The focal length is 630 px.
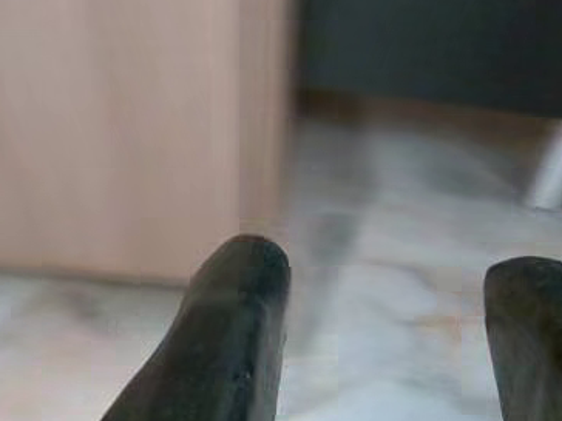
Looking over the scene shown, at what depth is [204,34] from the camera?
42.6 cm

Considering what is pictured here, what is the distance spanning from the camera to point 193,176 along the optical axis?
518 mm

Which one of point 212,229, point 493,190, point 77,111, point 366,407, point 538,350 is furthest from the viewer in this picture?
point 493,190

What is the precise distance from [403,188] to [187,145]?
17.38 inches

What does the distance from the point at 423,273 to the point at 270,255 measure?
2.300 ft

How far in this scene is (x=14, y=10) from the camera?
42.9 centimetres

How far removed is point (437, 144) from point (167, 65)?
0.580 meters

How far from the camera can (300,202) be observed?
0.836 meters

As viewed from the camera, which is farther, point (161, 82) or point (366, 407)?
point (366, 407)

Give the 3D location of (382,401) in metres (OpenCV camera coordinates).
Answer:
(0.106, 0.201, 0.644)

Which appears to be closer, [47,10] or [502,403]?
[502,403]

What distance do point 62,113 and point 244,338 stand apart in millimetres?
453

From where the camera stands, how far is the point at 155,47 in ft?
1.433

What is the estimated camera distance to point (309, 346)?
689mm

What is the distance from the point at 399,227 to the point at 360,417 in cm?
27.6

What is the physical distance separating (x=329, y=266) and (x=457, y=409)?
0.230 metres

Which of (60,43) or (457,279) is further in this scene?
(457,279)

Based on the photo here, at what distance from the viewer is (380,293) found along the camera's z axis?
74.6cm

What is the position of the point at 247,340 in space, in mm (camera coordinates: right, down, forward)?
(-4, 14, 70)

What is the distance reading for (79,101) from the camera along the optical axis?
1.563ft

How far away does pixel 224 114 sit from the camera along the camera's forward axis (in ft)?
1.545

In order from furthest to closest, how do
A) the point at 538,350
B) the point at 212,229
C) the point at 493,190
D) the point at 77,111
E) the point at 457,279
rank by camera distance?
1. the point at 493,190
2. the point at 457,279
3. the point at 212,229
4. the point at 77,111
5. the point at 538,350

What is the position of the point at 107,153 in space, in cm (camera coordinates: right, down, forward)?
(-13.5, -4.4, 51.0)
